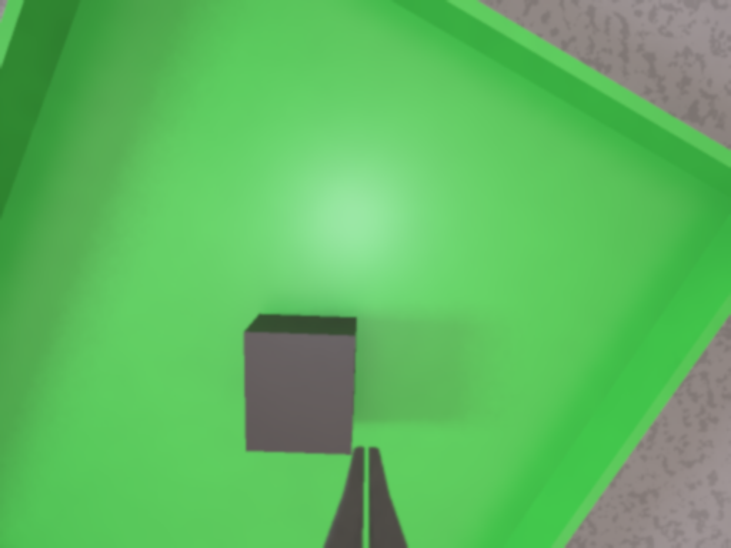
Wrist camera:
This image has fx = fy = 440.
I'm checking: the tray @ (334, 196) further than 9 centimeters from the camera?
Yes.
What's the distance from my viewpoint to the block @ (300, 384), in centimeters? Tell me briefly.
The distance from the camera to the block @ (300, 384) is 14.9 centimeters.
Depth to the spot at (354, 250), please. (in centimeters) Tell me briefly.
Relative to the camera, the spot at (354, 250) sits at a depth of 16.2 centimeters.
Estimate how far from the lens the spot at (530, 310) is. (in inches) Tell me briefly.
Along the camera's viewing axis, the spot at (530, 310) is 6.5 inches out.
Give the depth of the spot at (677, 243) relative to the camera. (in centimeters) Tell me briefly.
The z-distance from the camera to the spot at (677, 243) is 16.1 centimeters.
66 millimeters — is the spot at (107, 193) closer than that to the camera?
No.
